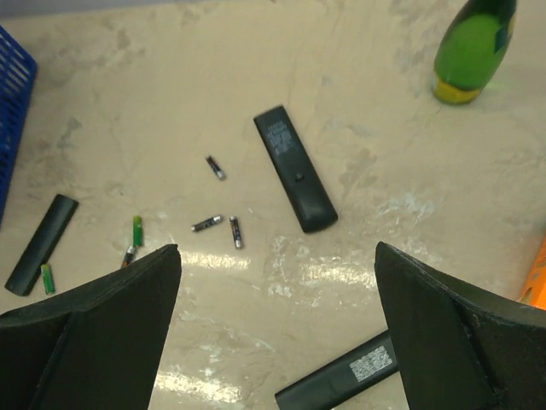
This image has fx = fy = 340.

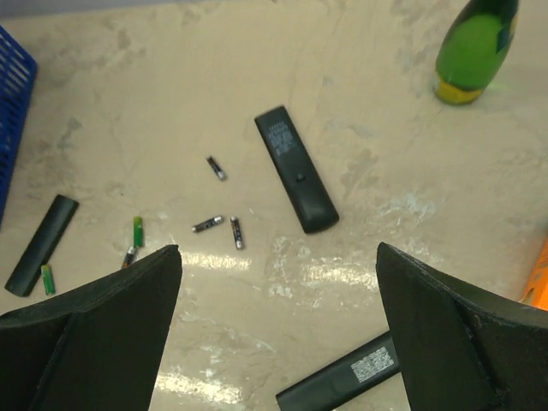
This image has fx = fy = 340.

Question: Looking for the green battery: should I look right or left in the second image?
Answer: left

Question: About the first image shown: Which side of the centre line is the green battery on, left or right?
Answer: left

